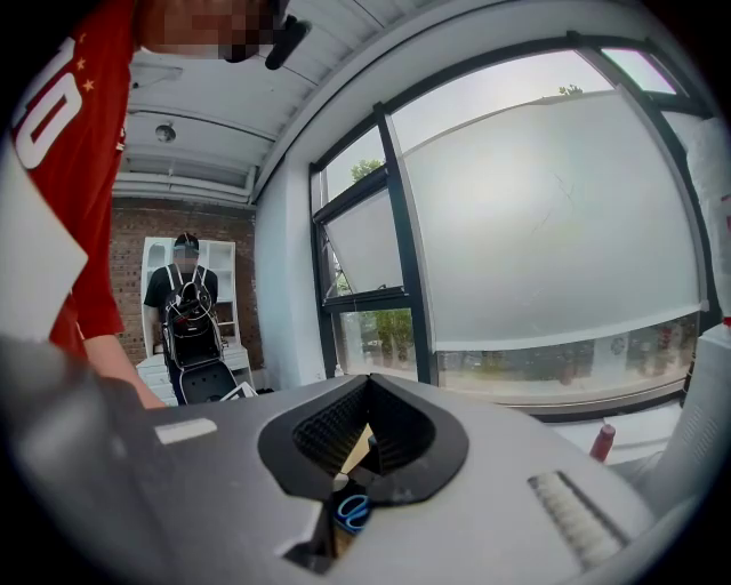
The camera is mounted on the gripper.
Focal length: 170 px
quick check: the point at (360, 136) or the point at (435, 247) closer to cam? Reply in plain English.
It's the point at (435, 247).
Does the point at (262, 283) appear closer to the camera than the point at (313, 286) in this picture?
no
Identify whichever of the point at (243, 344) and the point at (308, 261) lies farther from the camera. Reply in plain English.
The point at (243, 344) is further.
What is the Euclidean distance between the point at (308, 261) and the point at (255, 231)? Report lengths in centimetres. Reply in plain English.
roughly 127 cm
